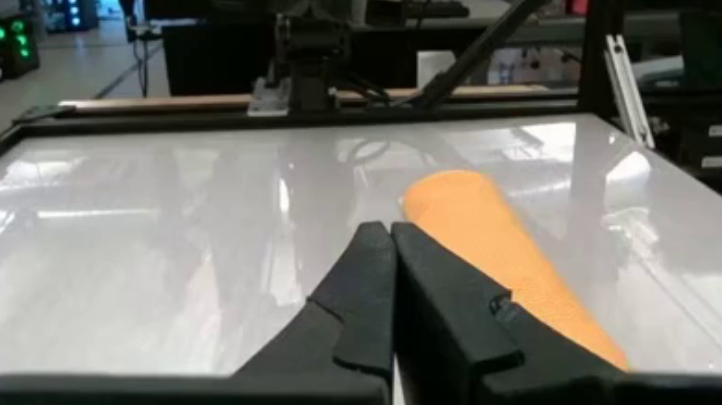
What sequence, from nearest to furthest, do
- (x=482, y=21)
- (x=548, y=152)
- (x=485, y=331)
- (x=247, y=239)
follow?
(x=485, y=331) < (x=247, y=239) < (x=548, y=152) < (x=482, y=21)

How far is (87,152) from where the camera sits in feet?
2.426

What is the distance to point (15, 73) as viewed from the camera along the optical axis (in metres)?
4.367

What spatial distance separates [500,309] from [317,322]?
0.022m

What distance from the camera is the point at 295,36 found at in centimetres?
69.3

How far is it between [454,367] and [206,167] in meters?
0.645

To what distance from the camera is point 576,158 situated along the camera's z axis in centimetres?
68.2

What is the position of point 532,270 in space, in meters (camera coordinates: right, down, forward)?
(0.111, 0.044, 0.401)

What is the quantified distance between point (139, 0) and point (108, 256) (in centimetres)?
88.1

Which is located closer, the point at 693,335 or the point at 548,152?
the point at 693,335

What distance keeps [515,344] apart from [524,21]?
783 millimetres

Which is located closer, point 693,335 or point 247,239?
point 693,335

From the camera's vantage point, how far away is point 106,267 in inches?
19.35

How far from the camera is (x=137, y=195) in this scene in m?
0.619

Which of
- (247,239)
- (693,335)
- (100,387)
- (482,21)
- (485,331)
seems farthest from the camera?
(482,21)

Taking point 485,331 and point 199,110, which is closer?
point 485,331

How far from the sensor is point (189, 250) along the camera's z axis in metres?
0.512

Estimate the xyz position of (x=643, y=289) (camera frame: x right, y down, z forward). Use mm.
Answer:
(207, 63, 453)

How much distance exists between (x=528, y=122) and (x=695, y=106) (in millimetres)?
226

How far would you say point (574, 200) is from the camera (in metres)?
0.590

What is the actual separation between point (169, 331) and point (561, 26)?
3.825ft

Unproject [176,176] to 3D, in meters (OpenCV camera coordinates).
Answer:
(-0.207, -0.029, 0.664)

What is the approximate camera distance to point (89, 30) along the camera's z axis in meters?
5.246
